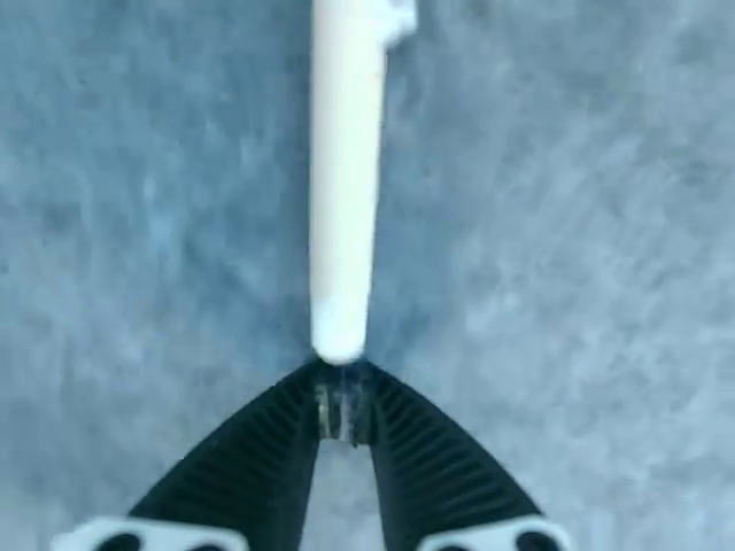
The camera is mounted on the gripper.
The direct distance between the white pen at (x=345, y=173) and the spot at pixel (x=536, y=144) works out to 37 mm.
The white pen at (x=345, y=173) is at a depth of 92 mm.
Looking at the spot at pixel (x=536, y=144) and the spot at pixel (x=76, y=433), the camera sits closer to the spot at pixel (x=536, y=144).
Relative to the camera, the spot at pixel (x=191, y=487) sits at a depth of 85 mm.
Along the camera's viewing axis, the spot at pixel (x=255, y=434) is 99 mm out.
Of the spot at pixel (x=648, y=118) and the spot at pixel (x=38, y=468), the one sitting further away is the spot at pixel (x=38, y=468).
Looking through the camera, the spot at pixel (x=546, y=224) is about 105 mm away.
